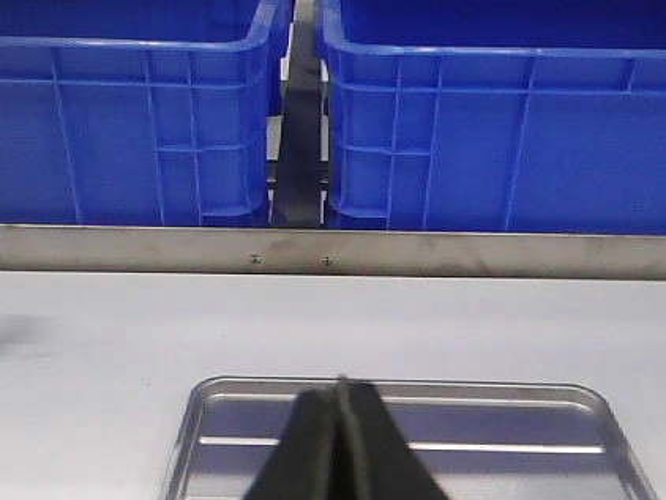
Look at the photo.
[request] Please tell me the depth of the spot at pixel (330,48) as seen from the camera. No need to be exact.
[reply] Depth: 53 cm.
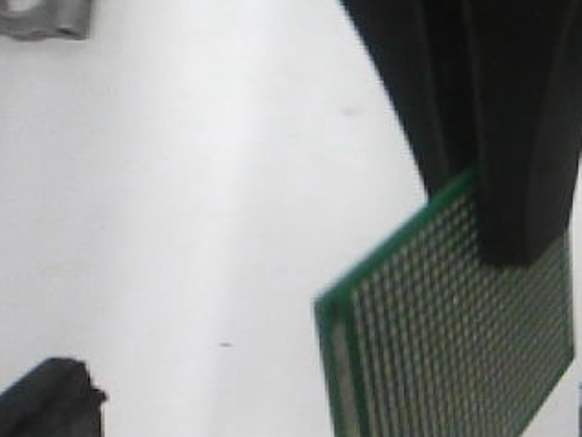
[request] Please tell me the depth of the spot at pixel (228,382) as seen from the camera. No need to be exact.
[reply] Depth: 29 cm.
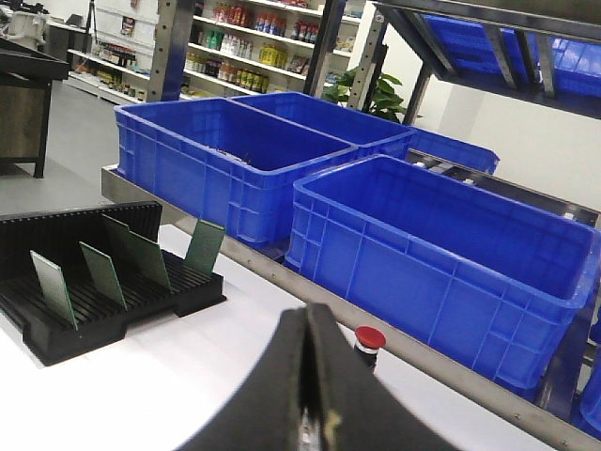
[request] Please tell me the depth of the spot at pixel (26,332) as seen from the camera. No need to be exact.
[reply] Depth: 51 cm.
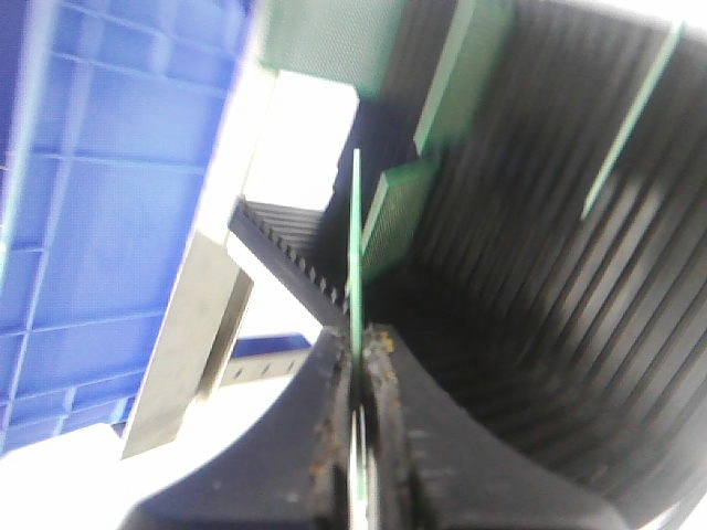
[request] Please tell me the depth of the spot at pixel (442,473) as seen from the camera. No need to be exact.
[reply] Depth: 7 cm.
